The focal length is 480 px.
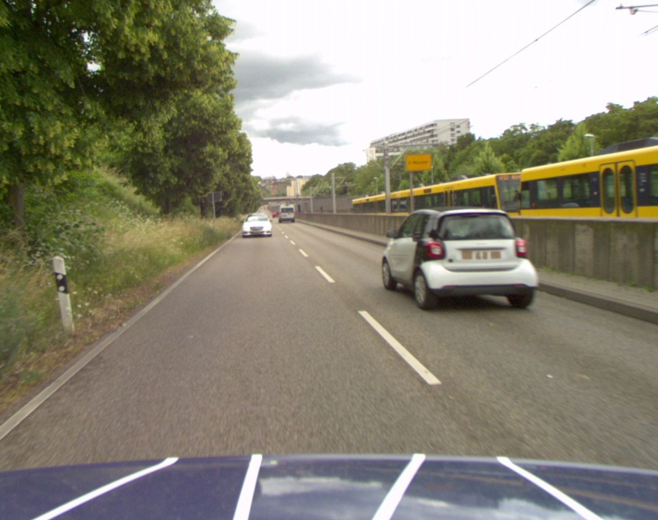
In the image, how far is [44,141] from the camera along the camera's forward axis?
19.2 feet

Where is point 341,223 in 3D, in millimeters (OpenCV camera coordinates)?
(587, -2839, 37088)

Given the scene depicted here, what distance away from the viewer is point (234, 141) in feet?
71.1

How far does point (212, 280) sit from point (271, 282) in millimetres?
1533

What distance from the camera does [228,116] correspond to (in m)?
20.2

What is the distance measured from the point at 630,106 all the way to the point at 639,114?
835 cm

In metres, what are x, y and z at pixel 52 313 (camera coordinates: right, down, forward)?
(-3.78, 0.73, 6.09)

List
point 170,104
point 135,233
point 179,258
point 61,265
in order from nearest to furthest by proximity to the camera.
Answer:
1. point 61,265
2. point 170,104
3. point 135,233
4. point 179,258

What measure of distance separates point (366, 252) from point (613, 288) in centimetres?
1014

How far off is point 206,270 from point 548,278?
380 inches

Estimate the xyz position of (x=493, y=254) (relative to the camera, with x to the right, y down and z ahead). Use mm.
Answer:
(1912, -92, 6236)

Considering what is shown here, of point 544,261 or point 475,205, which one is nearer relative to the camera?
point 544,261

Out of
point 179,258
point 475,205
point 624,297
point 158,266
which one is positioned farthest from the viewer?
point 475,205

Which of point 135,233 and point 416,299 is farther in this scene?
point 135,233

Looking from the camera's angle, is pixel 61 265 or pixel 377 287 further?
pixel 377 287

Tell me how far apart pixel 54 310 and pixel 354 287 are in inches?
237

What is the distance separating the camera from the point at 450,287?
21.2ft

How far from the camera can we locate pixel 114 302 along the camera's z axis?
8403mm

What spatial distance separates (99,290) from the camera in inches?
325

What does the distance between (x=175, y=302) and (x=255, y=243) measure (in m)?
15.1

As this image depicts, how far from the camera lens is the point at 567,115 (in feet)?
253

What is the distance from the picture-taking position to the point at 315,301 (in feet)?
29.1

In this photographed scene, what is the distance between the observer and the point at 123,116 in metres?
8.46
